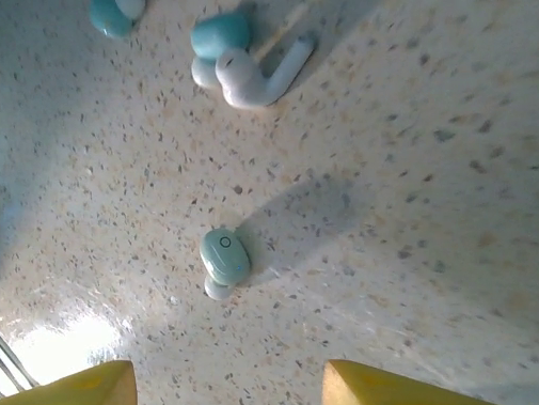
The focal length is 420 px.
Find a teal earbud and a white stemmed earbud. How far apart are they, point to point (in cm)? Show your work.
Teal earbud: pixel (224, 258), depth ≈ 15.0 cm
White stemmed earbud: pixel (258, 73), depth ≈ 13.3 cm
Gap in the image plane ≈ 6.1 cm
Depth gap = 15.0 - 13.3 = 1.7 cm
Straight-line distance = sqrt(gap in the image plane^2 + depth gap^2) = sqrt(6.1^2 + 1.7^2) = 6.3 cm
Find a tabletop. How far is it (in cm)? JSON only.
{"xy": [413, 233], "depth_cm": 12.0}
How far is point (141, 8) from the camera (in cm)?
17.1
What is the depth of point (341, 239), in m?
0.134
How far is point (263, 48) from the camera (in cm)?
14.2
